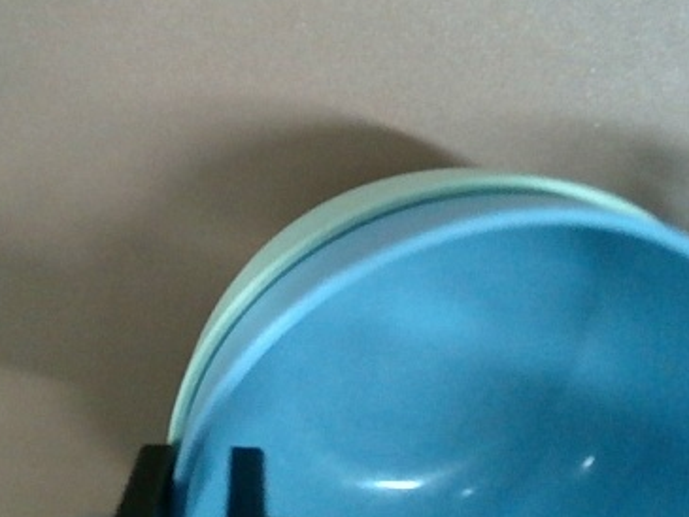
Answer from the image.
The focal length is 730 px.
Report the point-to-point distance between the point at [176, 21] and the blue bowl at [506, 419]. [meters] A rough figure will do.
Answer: 0.14 m.
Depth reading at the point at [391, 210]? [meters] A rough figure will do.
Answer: 0.15 m.
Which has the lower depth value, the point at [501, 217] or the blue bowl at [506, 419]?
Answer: The point at [501, 217].
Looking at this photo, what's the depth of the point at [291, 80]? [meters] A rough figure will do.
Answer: 0.19 m.
